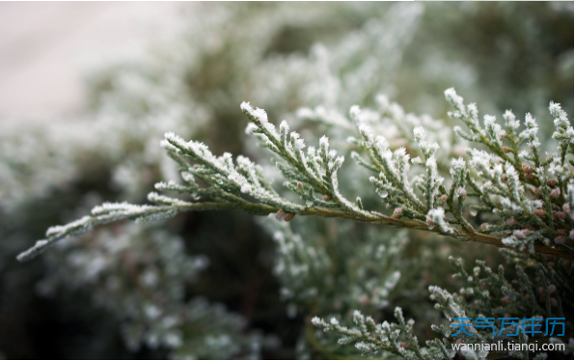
How far is the frosted evergreen sprig at (389, 185) from where the picture was taken?
126 mm
